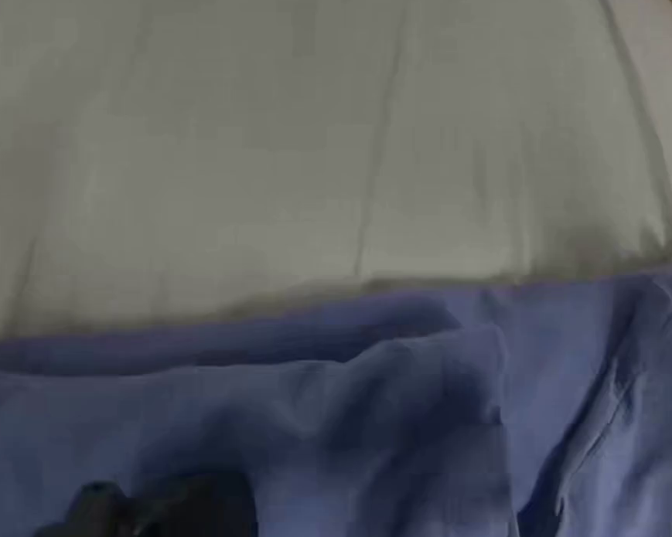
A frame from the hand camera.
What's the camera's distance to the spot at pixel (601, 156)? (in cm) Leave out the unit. 23.8
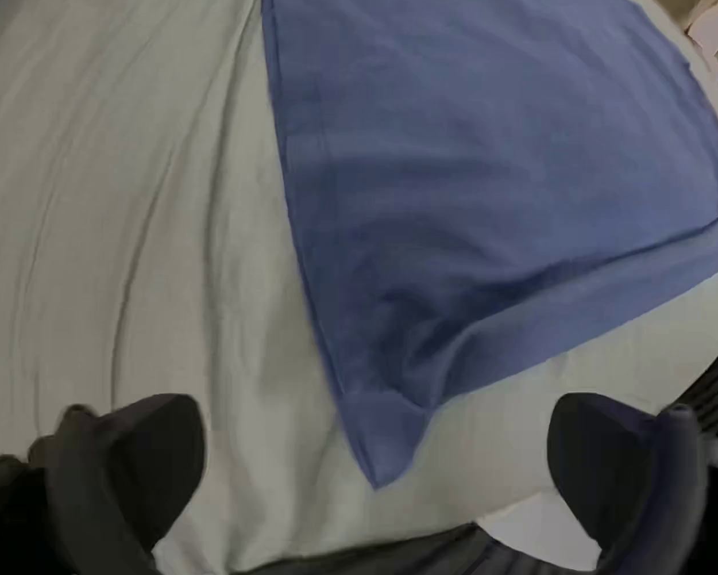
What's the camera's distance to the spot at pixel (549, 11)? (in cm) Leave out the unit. 19.9
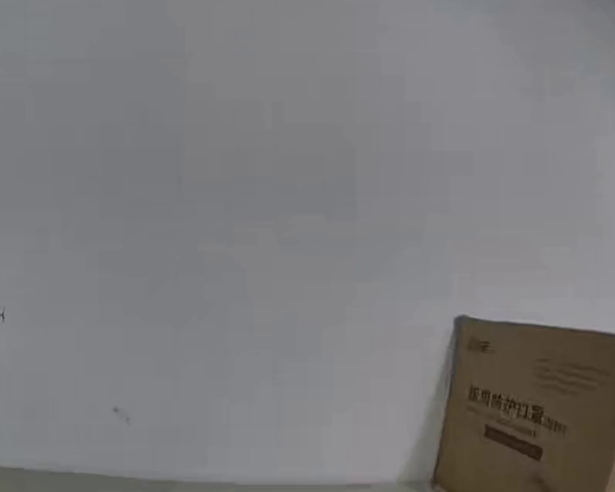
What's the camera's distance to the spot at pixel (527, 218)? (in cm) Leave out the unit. 141.9
